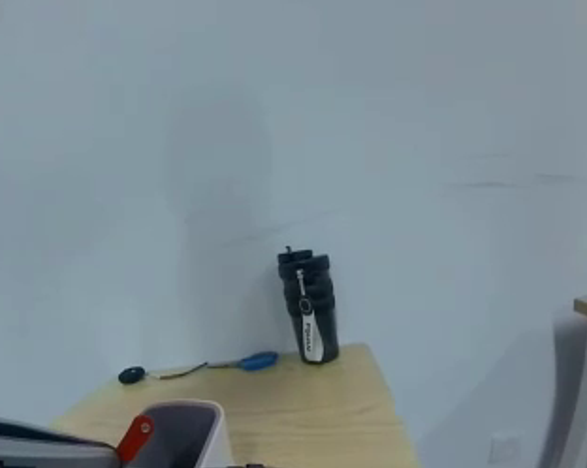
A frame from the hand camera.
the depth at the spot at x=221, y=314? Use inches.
About 20.6 in.
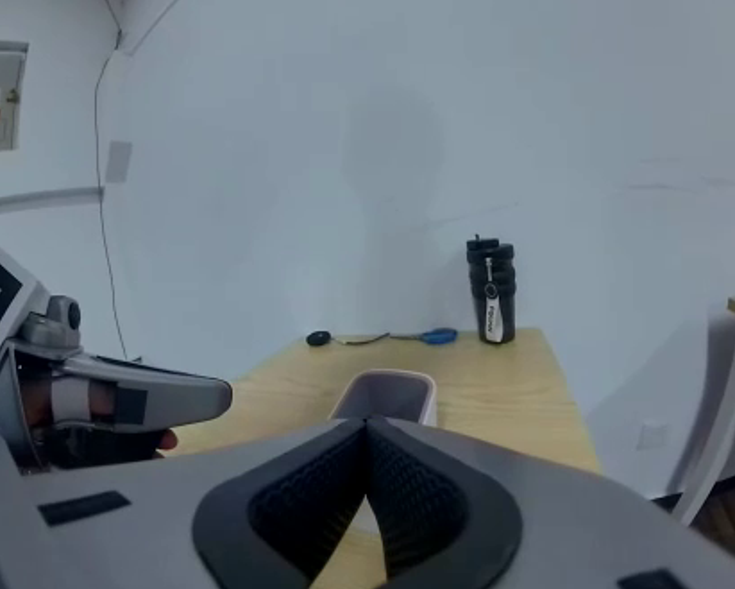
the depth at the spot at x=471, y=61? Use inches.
About 15.6 in.
